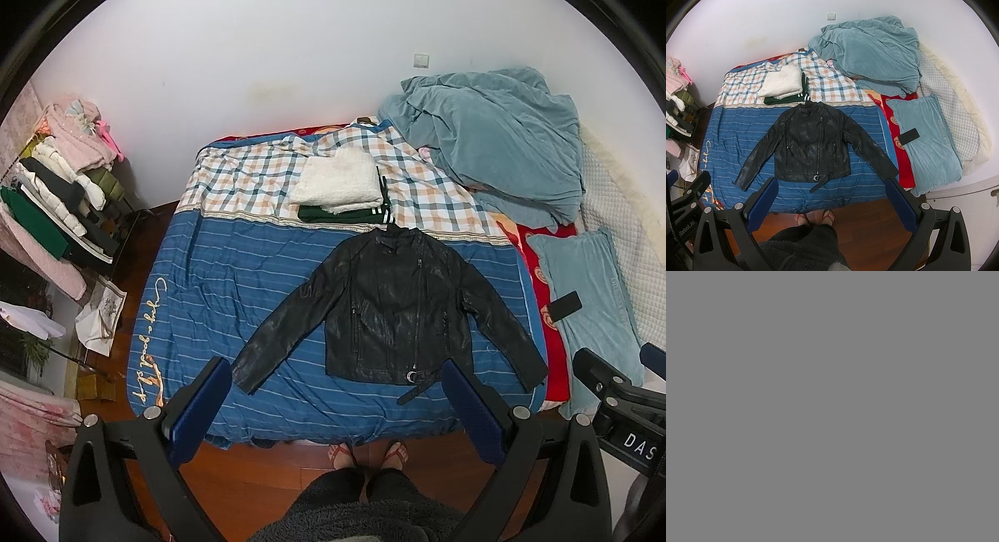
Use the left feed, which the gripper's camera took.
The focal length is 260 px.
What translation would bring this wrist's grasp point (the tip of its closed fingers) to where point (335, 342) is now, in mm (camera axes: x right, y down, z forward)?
(10, 151, 626)

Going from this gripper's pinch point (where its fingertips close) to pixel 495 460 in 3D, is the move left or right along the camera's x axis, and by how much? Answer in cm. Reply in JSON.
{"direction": "right", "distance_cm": 5.6}

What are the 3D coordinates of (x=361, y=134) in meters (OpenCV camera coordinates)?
(0.151, -0.749, 1.145)

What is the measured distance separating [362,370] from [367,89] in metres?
1.361

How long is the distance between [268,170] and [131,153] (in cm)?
110.4

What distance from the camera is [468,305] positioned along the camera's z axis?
750 mm

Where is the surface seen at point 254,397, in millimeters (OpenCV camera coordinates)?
(-229, 343, 674)

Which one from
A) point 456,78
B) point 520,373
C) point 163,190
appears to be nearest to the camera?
point 520,373

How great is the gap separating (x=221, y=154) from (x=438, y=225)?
119.4 centimetres

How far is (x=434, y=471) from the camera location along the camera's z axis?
90.0 cm

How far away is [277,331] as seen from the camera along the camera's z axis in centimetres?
77.3

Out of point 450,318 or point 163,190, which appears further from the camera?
point 163,190

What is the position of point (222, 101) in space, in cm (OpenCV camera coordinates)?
(-60.5, -99.9, 106.5)

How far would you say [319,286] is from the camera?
2.748 feet

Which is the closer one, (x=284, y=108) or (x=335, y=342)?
(x=335, y=342)

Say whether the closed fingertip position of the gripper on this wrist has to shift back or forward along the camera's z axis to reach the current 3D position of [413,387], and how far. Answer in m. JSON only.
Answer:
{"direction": "forward", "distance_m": 0.532}

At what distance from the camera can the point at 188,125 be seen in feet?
3.745

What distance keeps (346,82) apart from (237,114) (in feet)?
2.082

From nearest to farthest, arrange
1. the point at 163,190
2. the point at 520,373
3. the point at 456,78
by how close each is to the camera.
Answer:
the point at 520,373 → the point at 456,78 → the point at 163,190

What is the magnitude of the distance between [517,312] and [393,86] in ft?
4.169

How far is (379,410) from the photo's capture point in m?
0.640

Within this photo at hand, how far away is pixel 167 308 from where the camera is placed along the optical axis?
801 mm

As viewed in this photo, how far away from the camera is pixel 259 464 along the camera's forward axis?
3.051ft

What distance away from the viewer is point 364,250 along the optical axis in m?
0.885

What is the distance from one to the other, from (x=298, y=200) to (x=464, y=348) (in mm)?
770

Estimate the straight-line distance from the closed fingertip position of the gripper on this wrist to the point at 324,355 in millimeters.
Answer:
637
